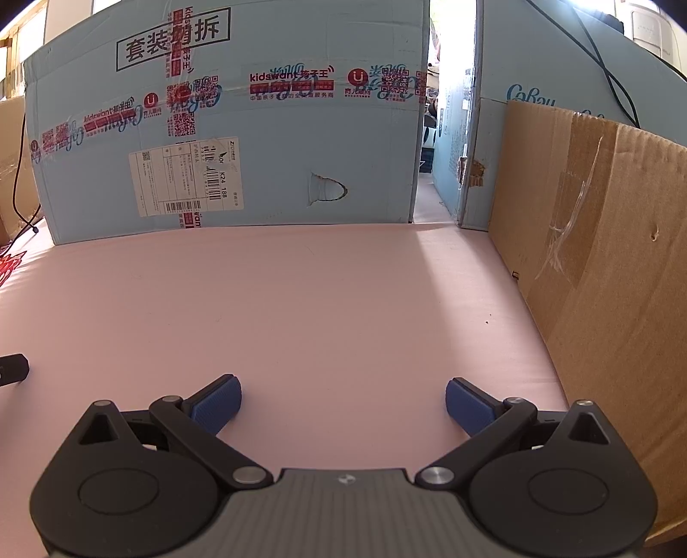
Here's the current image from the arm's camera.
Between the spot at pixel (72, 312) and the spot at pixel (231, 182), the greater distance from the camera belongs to the spot at pixel (231, 182).
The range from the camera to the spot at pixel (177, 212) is 0.299 m.
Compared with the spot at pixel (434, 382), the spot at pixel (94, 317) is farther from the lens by 0.034 m.
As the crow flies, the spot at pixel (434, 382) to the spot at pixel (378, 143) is 0.214 m.
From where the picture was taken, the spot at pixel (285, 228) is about 0.303 m away.
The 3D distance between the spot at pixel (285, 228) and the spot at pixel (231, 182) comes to 0.072 m.
